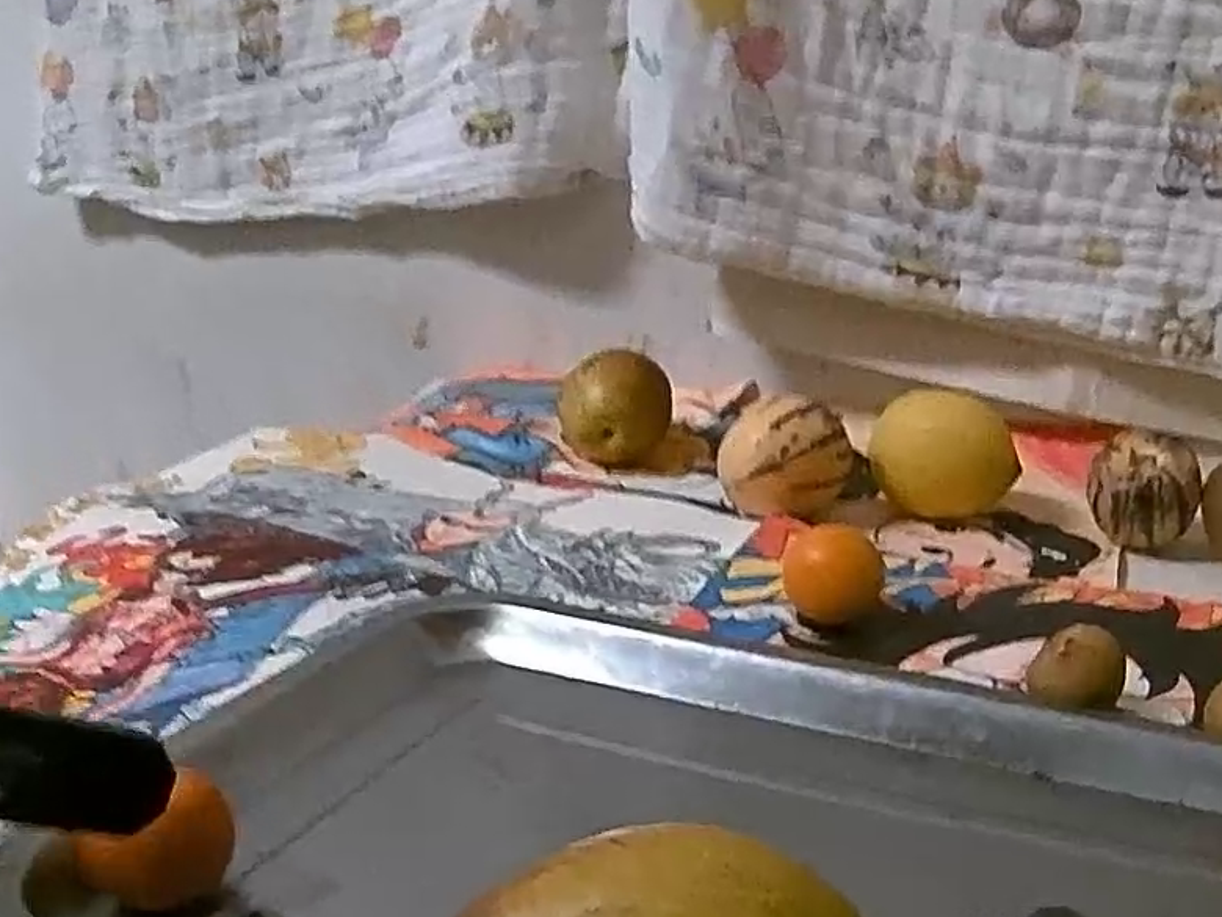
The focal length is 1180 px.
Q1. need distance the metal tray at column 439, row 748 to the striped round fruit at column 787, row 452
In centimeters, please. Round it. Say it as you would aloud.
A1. twenty centimetres

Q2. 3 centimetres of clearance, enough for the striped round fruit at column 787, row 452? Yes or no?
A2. no

